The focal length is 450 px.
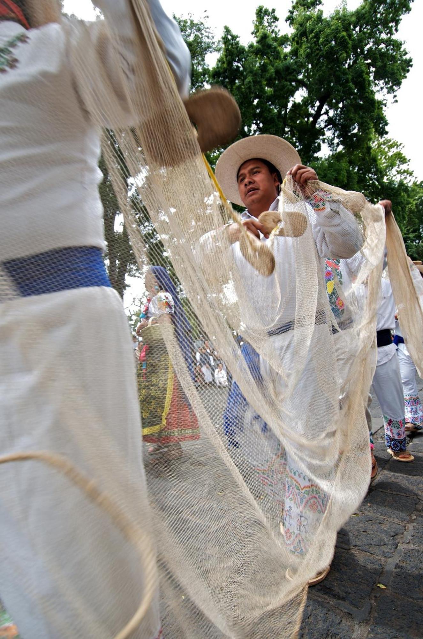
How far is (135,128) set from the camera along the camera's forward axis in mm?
1023

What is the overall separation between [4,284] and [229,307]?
0.73 meters

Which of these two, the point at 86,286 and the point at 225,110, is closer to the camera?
the point at 86,286

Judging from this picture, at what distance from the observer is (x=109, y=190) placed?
1022mm

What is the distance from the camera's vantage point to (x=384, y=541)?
2254 mm

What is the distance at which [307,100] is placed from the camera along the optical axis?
43.2ft

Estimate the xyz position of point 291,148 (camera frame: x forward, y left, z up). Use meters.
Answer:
(2.50, -0.45, 0.95)

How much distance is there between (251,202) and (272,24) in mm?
13925

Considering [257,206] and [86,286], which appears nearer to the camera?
[86,286]

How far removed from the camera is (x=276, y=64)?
1268cm

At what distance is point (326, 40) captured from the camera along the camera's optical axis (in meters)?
12.2

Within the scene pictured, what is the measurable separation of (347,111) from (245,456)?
13.9m

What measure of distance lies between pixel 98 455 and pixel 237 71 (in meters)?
13.9

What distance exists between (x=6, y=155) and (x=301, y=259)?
1209mm

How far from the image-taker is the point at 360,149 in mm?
13750

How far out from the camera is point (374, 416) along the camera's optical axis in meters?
5.38

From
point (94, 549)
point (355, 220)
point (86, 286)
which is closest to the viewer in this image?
point (94, 549)

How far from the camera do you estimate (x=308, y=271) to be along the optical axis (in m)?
1.78

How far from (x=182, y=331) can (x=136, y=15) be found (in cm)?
68

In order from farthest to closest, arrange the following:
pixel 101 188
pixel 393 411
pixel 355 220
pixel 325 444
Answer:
pixel 393 411 → pixel 355 220 → pixel 325 444 → pixel 101 188

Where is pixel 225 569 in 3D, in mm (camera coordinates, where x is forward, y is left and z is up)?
(1058, -34, -589)

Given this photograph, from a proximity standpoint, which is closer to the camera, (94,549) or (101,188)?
(94,549)

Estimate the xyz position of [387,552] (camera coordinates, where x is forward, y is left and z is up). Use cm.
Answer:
(214, -84, -111)
